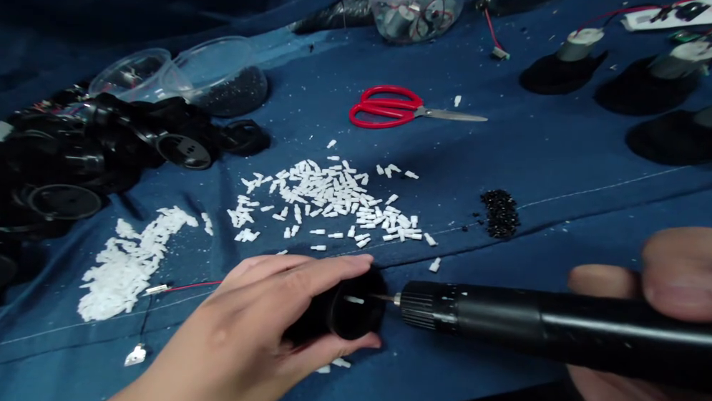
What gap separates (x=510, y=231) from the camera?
0.176m

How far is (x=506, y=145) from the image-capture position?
22.3 centimetres

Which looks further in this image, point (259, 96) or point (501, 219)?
point (259, 96)

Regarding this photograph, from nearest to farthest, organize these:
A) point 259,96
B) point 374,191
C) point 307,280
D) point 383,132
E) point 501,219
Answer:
point 307,280 → point 501,219 → point 374,191 → point 383,132 → point 259,96

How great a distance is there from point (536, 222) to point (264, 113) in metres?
0.353

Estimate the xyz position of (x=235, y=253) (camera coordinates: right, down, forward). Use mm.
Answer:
(-121, 70, 215)

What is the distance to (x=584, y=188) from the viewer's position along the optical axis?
190mm

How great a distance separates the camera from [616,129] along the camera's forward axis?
0.212 metres

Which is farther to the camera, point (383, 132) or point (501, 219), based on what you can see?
point (383, 132)

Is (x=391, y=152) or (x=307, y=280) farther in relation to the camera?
(x=391, y=152)

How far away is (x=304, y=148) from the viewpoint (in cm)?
26.9

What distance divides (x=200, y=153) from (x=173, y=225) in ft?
0.385

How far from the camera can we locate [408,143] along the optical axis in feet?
0.802

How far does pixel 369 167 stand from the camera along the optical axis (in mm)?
236

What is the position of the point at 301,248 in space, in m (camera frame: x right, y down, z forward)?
(-0.051, 0.060, 0.204)

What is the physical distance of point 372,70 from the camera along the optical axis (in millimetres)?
323

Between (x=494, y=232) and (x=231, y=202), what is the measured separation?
0.837 ft

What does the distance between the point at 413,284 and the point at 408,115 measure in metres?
0.233

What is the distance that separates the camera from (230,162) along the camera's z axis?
0.917 feet

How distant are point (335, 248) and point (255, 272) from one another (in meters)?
0.073

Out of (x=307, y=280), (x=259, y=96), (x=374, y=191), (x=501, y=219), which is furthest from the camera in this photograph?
(x=259, y=96)

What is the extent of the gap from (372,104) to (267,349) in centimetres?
30.9

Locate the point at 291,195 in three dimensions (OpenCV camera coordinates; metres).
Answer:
(-0.068, -0.007, 0.236)
